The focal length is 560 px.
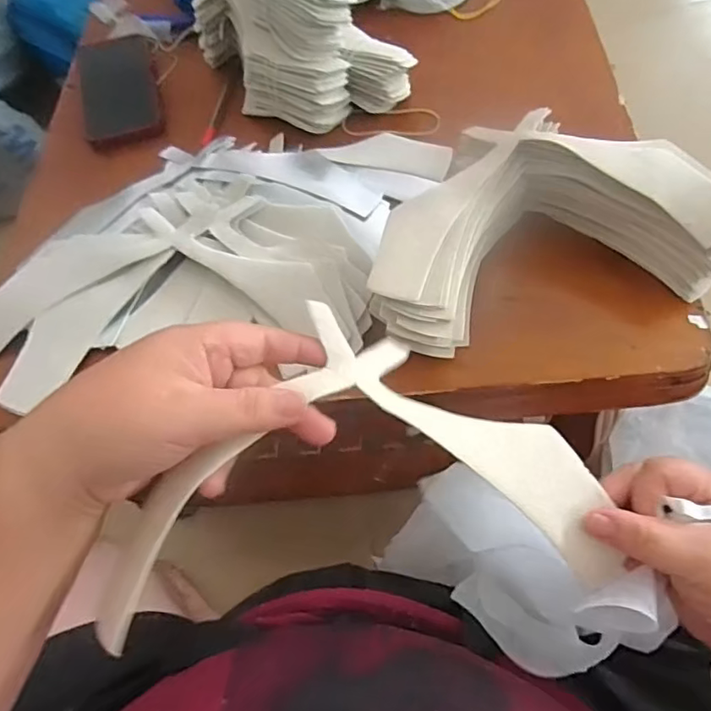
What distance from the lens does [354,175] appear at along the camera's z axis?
52.9cm

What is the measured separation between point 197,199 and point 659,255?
40.7 cm

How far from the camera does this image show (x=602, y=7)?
1.920 meters

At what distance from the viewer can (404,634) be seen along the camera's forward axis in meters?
0.333

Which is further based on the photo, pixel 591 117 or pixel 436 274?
pixel 591 117

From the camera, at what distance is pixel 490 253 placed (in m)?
0.495

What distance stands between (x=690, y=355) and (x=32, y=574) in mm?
453

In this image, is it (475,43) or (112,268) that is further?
(475,43)

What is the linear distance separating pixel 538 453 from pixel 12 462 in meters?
0.254

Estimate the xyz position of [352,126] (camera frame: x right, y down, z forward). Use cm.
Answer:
(-0.2, -24.6, 58.2)

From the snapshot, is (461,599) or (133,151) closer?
(461,599)

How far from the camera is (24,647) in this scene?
0.949 ft

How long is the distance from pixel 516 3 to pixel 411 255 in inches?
17.95

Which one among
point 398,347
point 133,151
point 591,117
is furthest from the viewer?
point 133,151

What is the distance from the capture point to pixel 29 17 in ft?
3.317

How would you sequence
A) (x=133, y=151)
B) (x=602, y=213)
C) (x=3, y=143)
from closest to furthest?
(x=602, y=213)
(x=133, y=151)
(x=3, y=143)

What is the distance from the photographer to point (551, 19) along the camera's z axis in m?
0.619

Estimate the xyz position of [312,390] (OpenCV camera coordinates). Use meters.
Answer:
(-0.021, 0.017, 0.293)

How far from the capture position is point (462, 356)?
45.3cm

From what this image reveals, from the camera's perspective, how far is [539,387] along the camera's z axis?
0.440 metres

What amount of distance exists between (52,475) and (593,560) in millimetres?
270

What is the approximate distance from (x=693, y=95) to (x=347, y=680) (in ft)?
5.121

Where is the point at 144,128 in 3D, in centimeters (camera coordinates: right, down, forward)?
(-22.0, -24.1, 59.9)
